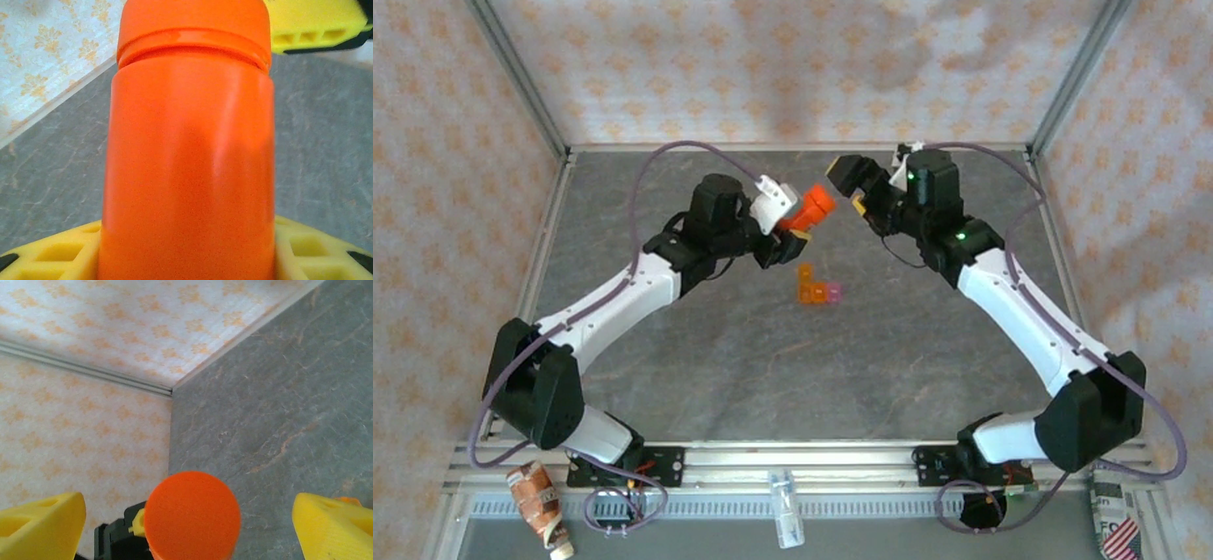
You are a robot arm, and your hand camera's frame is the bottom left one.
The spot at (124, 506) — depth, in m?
0.733 m
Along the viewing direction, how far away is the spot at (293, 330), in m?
0.430 m
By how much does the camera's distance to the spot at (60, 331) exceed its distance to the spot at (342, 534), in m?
0.550 m
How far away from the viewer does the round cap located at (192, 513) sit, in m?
0.119 m
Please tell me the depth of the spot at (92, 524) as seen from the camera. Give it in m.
0.673 m
